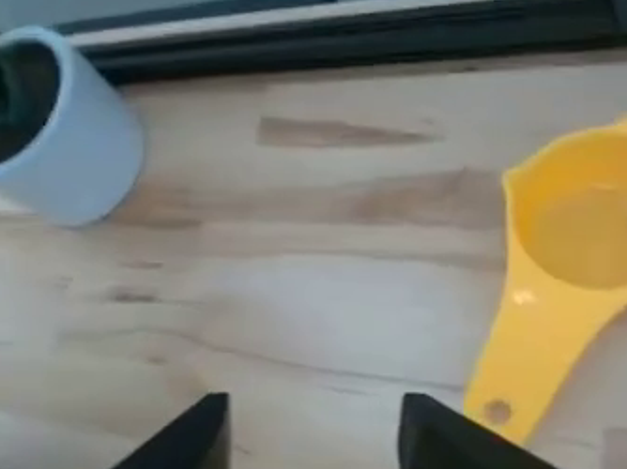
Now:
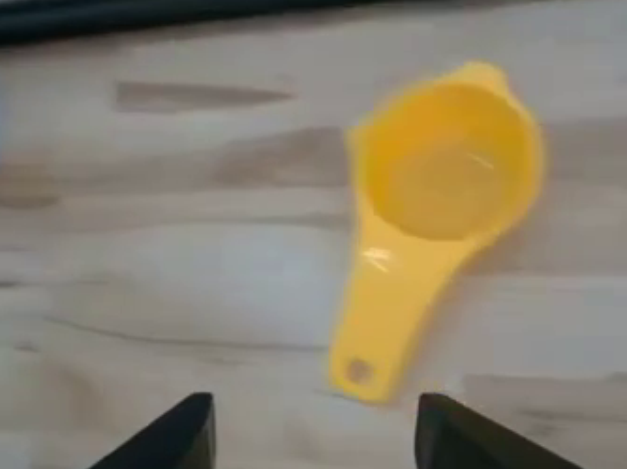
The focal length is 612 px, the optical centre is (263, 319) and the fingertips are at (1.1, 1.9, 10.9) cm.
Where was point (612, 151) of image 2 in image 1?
out of view
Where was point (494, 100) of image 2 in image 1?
out of view
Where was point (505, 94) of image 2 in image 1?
out of view
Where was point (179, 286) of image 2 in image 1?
[314, 314]
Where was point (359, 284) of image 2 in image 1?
[505, 325]
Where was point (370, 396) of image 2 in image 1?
[511, 438]
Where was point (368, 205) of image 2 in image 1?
[519, 248]
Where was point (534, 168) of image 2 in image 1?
out of view
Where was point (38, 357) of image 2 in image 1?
[168, 371]
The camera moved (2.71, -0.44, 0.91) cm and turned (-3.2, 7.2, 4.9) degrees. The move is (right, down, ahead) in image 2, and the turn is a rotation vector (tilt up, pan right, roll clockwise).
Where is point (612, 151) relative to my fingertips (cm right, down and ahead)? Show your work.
Match in image 1: out of view, so can't triangulate
Estimated depth ~ 26.2 cm
Right of the camera ~ 15.1 cm
Down from the camera ~ -7.3 cm
Offset = (right, down, depth) - fingertips = (15.1, -7.3, 26.2) - (1.1, 1.9, 10.9) = (14.0, -9.2, 15.3) cm
Between the fingers? no
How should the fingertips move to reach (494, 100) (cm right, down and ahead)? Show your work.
Match in image 1: out of view, so can't triangulate
Estimated depth ~ 24.4 cm
Right of the camera = (x - centre x) * depth / focal length = (494 - 263) * 24.4 / 612 = 9.2 cm
Down from the camera = (y - centre y) * depth / focal length = (100 - 319) * 24.4 / 612 = -8.7 cm
Offset = (right, down, depth) - fingertips = (9.2, -8.7, 24.4) - (1.1, 1.9, 10.9) = (8.1, -10.6, 13.5) cm
Between the fingers? no
